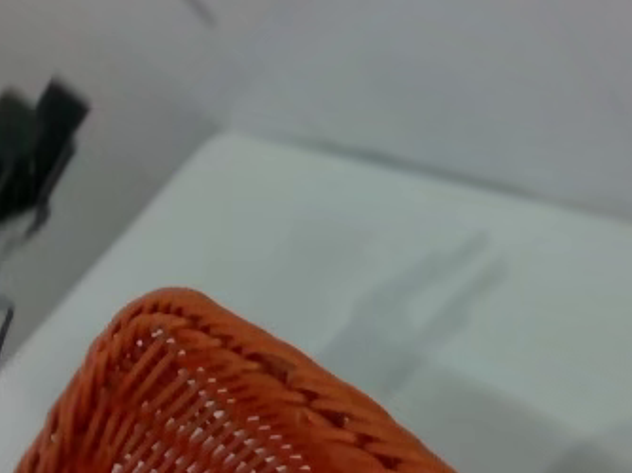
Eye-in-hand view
Between pixel (606,14) and pixel (504,400), the one that lies farther from the camera is pixel (504,400).
The depth of pixel (487,349) is 21.1 inches.
In this photo, of pixel (385,260) and pixel (561,27), the one closer to the camera is pixel (561,27).
The distance from pixel (568,72) to pixel (504,400) is 5.8 inches.
Pixel (568,72) appears at a camera distance of 18.6 inches.
Straight-line distance, pixel (487,349) to pixel (561,27): 6.4 inches.
The distance from the camera to pixel (224,265) is 29.8 inches.
